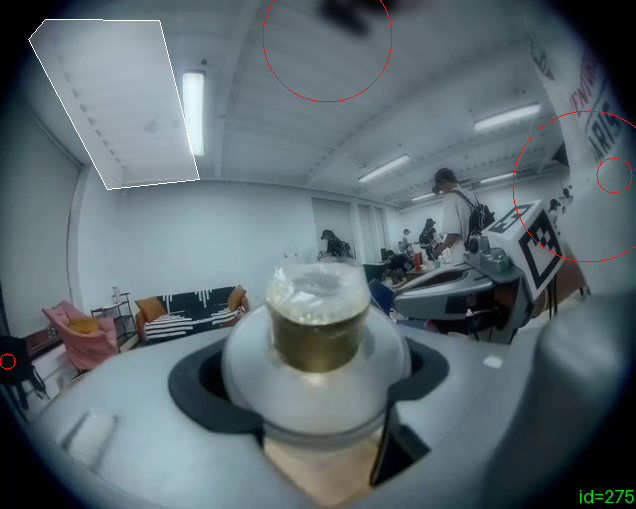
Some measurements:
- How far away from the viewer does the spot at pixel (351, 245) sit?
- approx. 14.9 ft
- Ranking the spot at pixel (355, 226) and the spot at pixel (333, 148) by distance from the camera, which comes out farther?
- the spot at pixel (355, 226)
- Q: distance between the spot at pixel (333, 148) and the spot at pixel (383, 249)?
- approx. 12.8 ft
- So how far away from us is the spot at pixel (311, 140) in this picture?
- approx. 7.0 ft
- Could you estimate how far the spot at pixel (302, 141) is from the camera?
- approx. 7.0 ft
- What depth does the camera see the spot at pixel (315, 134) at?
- approx. 6.6 ft
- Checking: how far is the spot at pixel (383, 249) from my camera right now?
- approx. 16.9 ft
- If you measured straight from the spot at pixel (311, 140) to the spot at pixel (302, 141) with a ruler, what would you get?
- approx. 0.5 ft
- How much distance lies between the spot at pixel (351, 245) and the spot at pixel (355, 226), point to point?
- approx. 2.0 ft
